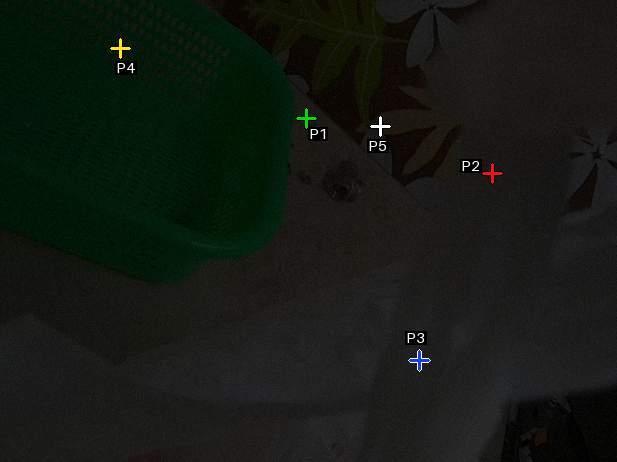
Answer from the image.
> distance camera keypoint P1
approx. 69.5 cm
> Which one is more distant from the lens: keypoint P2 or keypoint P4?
keypoint P4
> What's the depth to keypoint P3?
approx. 9.2 cm
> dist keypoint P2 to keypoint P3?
approx. 3.3 cm
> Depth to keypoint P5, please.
approx. 77.7 cm
